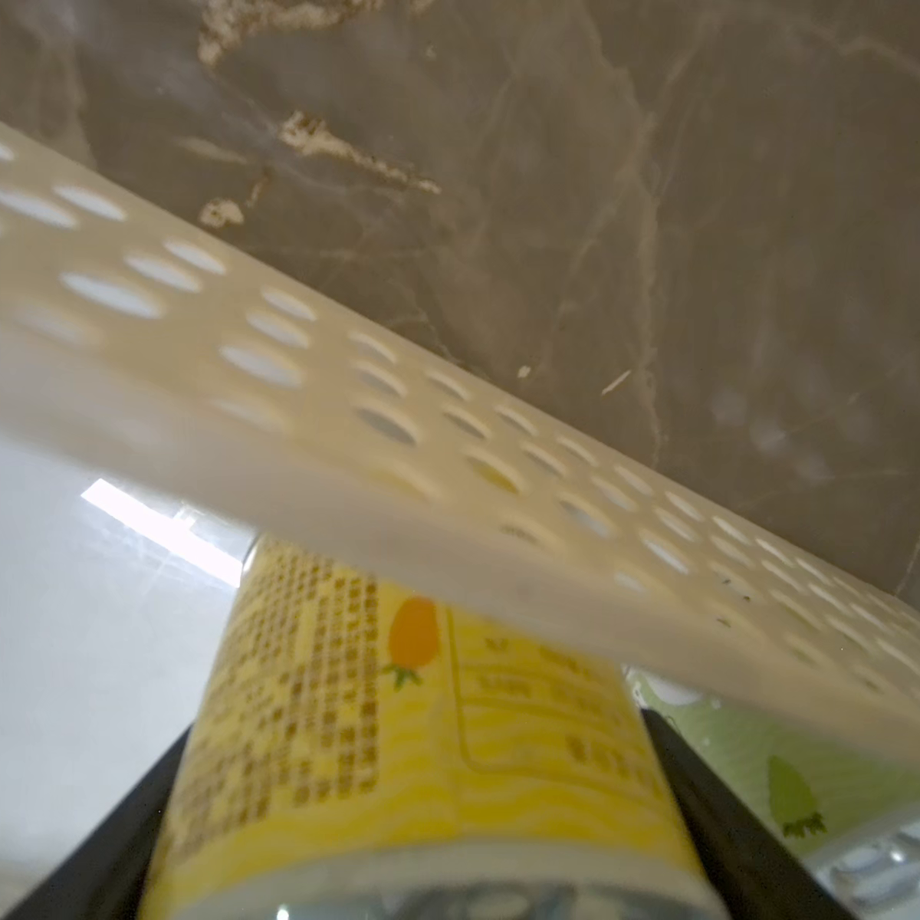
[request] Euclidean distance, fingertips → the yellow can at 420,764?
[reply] approx 1.9in
